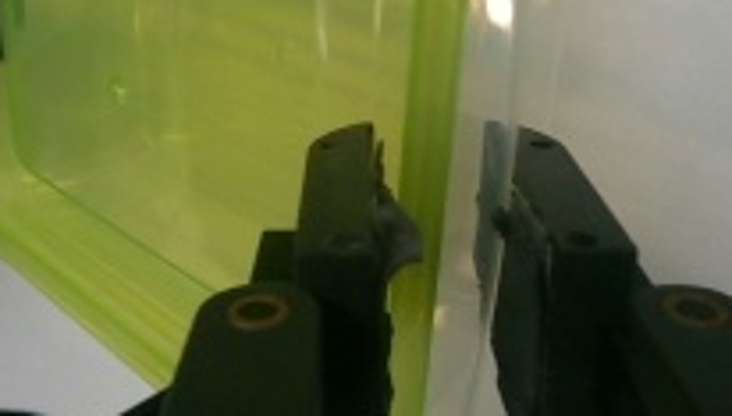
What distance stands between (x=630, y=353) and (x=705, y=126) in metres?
0.085

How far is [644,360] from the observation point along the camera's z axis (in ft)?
0.223

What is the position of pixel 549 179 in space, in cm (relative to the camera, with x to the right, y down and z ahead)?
(2.1, -0.3, 8.8)

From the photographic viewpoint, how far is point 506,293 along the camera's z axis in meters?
0.087

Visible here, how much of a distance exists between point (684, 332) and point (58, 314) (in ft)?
0.701

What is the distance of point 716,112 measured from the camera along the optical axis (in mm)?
140

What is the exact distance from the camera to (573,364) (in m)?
0.077

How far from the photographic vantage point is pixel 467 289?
94 mm

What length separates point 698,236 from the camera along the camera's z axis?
0.466 feet

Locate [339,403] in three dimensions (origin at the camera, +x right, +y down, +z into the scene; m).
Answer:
(-0.003, 0.019, 0.076)

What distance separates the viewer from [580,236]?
0.248 ft

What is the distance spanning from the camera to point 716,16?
0.458ft

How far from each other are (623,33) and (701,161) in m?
0.029

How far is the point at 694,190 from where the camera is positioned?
0.467ft

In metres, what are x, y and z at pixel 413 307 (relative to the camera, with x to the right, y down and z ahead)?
(0.006, 0.012, 0.092)

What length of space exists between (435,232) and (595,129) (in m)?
0.075
